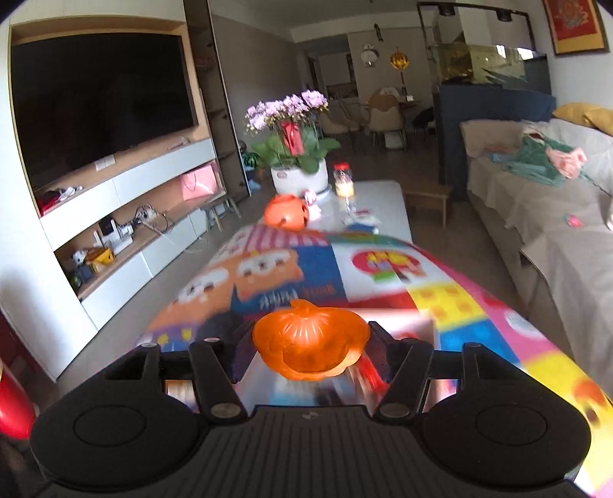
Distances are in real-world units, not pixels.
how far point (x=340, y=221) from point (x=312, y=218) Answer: roughly 11 cm
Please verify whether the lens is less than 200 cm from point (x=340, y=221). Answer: yes
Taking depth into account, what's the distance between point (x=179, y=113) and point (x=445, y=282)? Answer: roughly 241 cm
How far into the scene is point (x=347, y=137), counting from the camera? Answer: roughly 433 cm
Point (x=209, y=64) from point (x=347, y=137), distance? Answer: roughly 265 cm
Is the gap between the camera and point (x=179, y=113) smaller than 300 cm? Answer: yes
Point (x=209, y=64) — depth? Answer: roughly 222 cm
